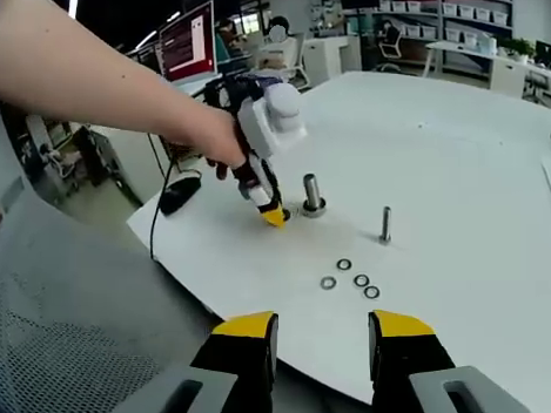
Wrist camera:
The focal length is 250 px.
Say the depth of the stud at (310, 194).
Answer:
It's about 36.0 centimetres away.
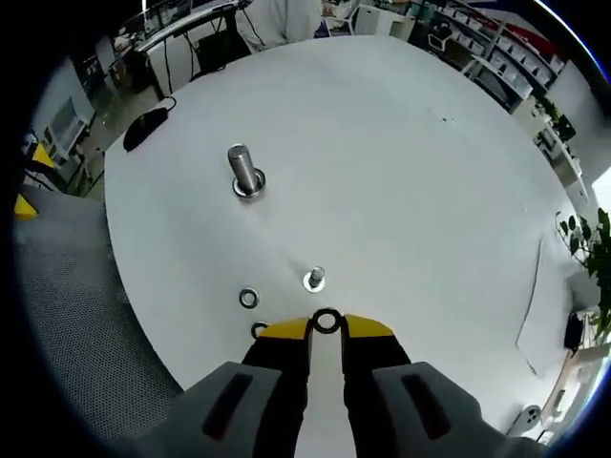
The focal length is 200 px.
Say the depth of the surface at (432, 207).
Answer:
It's about 22.3 centimetres away.
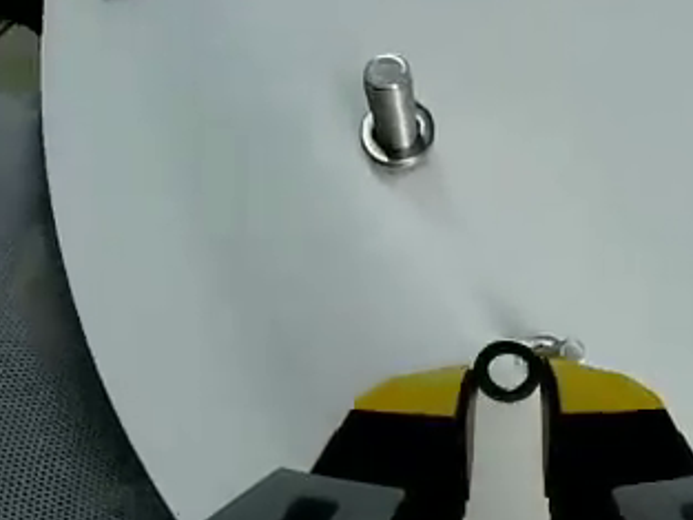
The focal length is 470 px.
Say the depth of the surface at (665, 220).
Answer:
It's about 19.2 centimetres away.
